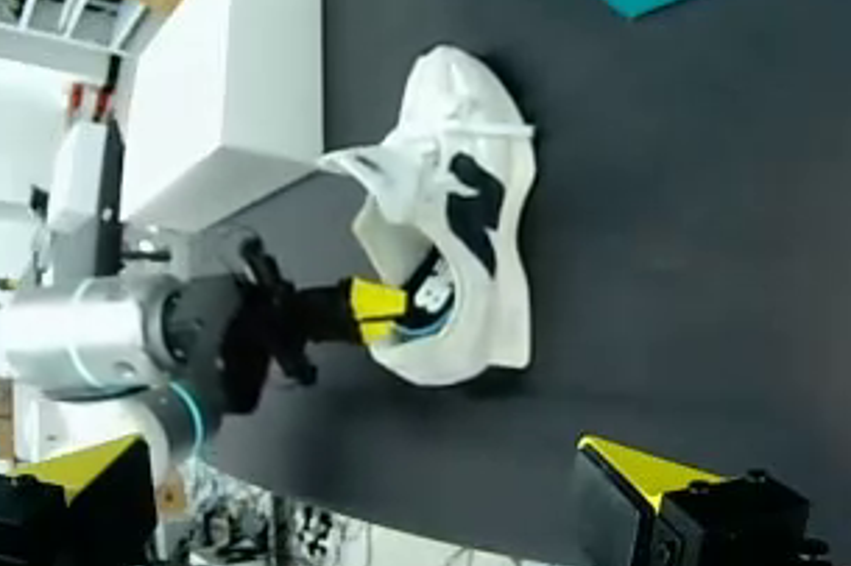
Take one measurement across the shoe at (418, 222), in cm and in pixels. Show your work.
Physical span ≈ 14.1 cm
Edges: (358, 239), (528, 194)
Apparent span = √((528 - 358)² + (239 - 194)²) = 176 px
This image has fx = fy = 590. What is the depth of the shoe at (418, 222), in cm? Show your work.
Depth = focal length × physical span / apparent span = 590 × 14.1 / 176 = 47.3 cm
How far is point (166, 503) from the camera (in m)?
2.560
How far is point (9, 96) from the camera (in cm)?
440.9
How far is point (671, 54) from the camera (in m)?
0.377
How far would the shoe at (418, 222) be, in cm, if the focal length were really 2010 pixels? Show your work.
Depth = focal length × physical span / apparent span = 2010 × 14.1 / 176 = 161.0 cm
